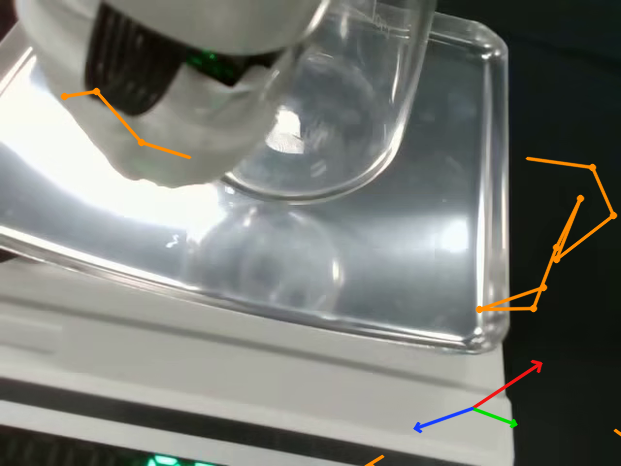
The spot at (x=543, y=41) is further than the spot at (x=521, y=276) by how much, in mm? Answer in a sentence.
The depth gap between the spot at (x=521, y=276) and the farther spot at (x=543, y=41) is 108 mm.
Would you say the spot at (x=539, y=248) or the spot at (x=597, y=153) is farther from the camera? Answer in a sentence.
Of the spot at (x=539, y=248) and the spot at (x=597, y=153), the one with the larger depth is the spot at (x=597, y=153).
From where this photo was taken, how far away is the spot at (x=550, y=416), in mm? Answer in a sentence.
Seen from the camera, the spot at (x=550, y=416) lies at a depth of 244 mm.
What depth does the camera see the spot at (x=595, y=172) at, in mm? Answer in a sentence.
From the lens, the spot at (x=595, y=172) is about 330 mm away.
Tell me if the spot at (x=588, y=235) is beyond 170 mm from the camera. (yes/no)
yes
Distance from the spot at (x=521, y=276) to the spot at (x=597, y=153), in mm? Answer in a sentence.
The actual distance between the spot at (x=597, y=153) and the spot at (x=521, y=276) is close to 107 mm.
